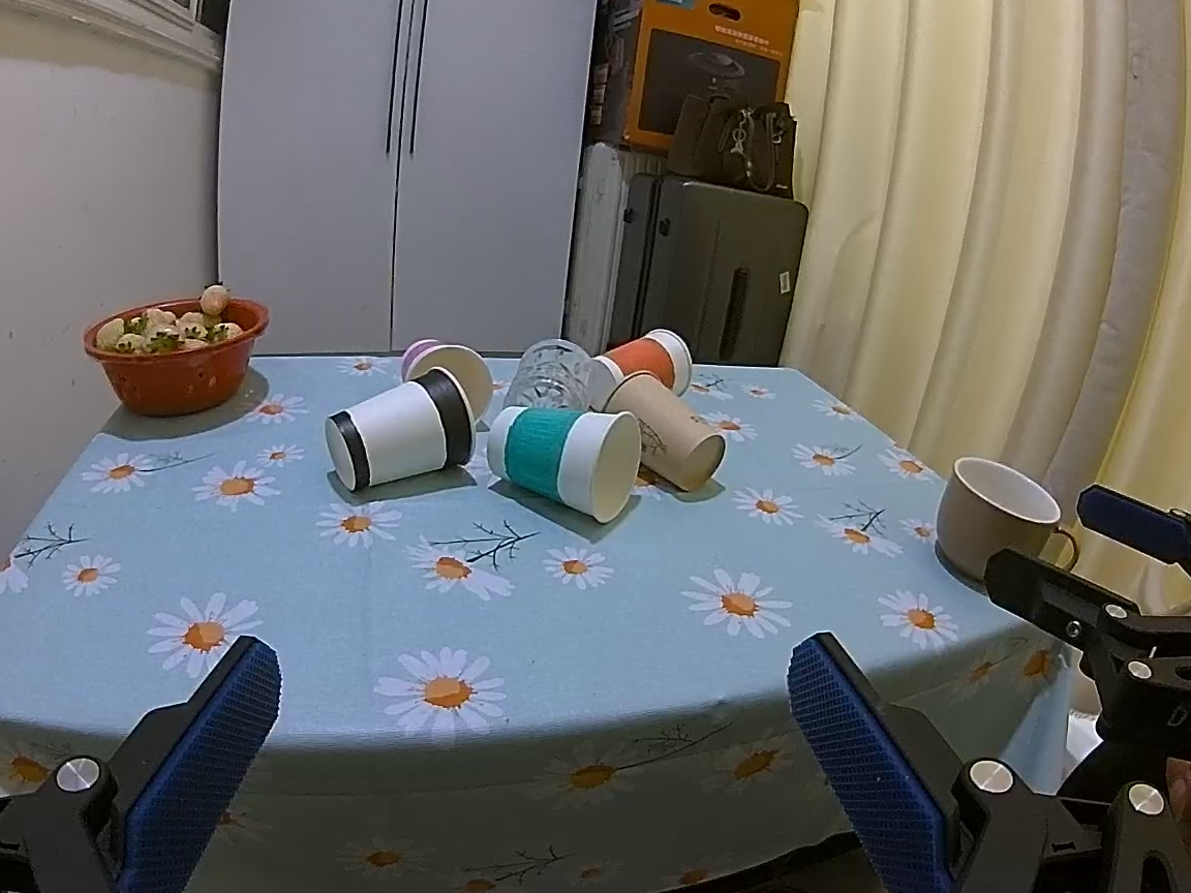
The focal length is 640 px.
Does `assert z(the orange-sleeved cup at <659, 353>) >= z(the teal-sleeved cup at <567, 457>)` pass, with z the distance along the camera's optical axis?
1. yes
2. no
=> 1. yes
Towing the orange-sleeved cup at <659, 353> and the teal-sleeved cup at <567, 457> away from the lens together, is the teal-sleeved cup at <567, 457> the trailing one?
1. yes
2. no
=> 1. yes
